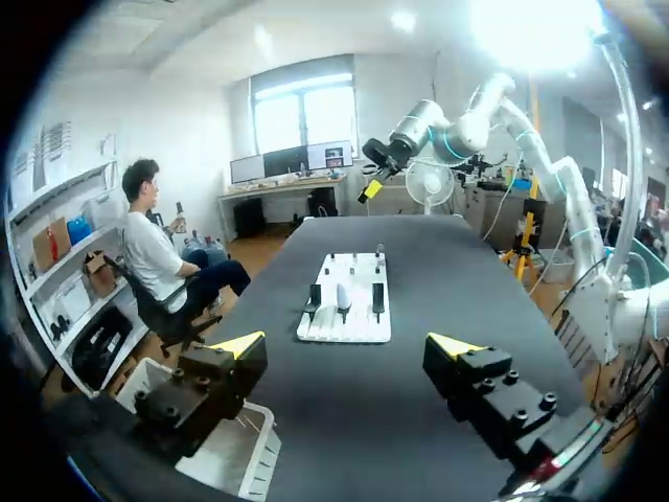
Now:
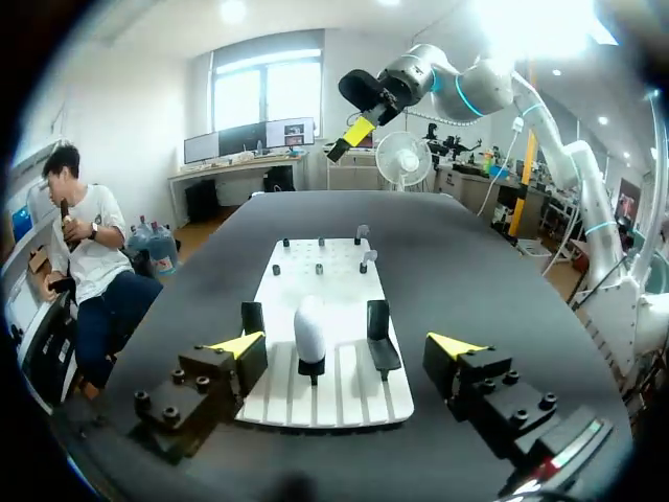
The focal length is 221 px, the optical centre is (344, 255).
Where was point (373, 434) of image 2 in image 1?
[369, 346]
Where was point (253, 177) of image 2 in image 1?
[298, 197]
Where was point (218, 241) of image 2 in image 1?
[285, 254]
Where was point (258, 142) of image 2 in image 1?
[301, 165]
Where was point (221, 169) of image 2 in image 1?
[267, 190]
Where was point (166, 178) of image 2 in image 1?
[215, 197]
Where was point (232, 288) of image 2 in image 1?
[300, 281]
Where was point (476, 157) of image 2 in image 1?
[503, 171]
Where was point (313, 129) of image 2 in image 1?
[351, 151]
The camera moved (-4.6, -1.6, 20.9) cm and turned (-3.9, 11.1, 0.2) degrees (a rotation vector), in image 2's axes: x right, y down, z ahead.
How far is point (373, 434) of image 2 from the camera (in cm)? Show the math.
In image 1: (369, 346)
Lens distortion: too large to triangulate
Estimated depth ~ 12.5 cm
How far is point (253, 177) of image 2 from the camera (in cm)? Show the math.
In image 1: (298, 197)
Lens distortion: too large to triangulate
Estimated depth ~ 259.8 cm
